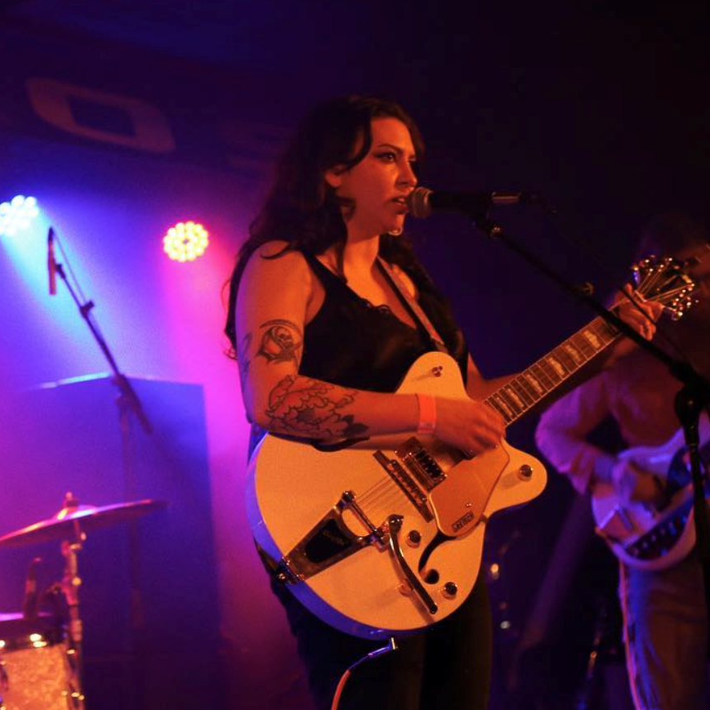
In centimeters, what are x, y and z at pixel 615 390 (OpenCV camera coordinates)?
(98, 13, 470)

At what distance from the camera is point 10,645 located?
5.00 m

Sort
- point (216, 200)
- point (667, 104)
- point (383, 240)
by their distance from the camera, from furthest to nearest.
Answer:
point (216, 200)
point (667, 104)
point (383, 240)

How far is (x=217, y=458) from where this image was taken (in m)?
7.53

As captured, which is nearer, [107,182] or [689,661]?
[689,661]

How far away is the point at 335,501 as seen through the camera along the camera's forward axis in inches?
108

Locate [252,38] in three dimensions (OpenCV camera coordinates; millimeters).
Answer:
(-524, -1609, 6338)

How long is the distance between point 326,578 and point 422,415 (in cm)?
42

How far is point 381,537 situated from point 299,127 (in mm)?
1121

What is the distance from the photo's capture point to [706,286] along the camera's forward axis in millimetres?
4577

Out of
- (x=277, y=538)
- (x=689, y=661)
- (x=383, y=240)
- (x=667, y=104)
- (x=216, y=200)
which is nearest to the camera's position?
(x=277, y=538)

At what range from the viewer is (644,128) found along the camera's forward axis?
6.09 meters

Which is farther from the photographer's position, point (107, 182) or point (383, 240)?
point (107, 182)

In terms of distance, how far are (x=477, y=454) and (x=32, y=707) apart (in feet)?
9.31

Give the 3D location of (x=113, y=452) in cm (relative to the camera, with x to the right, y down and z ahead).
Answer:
(-124, 50, 642)

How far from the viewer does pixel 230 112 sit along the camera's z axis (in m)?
6.87

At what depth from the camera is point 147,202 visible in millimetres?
7040

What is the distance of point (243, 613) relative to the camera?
7255 millimetres

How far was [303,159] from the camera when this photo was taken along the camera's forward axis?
10.2 feet

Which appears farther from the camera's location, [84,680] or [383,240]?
[84,680]

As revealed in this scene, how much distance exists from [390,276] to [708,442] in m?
1.80

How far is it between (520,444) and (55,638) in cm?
290

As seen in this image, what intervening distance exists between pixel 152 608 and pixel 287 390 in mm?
3917
